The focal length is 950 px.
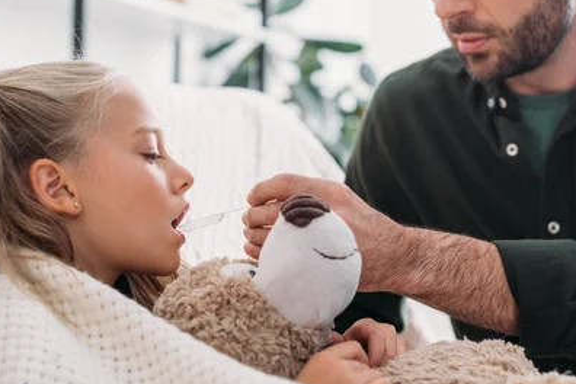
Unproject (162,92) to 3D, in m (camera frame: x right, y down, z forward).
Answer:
(-0.21, -0.16, 1.58)

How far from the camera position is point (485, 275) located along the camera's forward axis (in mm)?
1174

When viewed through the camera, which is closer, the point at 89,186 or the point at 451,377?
the point at 451,377

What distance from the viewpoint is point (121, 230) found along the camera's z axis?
105 cm

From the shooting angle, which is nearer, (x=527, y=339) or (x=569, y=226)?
(x=527, y=339)

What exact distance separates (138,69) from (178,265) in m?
1.81

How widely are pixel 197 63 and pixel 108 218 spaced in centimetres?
219

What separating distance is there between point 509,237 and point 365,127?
34 centimetres

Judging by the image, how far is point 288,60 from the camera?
312 centimetres

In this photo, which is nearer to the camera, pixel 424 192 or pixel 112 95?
pixel 112 95

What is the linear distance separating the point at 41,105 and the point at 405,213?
75 centimetres

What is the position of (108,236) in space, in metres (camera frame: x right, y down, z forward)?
(-0.20, 0.05, 1.05)

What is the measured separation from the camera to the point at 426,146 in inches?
63.8

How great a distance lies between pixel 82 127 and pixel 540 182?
2.55ft

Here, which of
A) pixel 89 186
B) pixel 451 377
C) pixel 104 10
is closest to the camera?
pixel 451 377

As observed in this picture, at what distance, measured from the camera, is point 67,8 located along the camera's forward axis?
2364mm

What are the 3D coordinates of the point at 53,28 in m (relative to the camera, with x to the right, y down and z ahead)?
(-0.57, -0.40, 2.35)

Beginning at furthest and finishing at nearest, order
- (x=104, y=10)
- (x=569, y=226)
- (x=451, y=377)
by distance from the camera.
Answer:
(x=104, y=10)
(x=569, y=226)
(x=451, y=377)

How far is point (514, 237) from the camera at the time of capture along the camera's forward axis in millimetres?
1553

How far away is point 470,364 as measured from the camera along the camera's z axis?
33.8 inches

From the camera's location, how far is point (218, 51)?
300 cm

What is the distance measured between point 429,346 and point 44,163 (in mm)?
471

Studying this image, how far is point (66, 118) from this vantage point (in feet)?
3.59
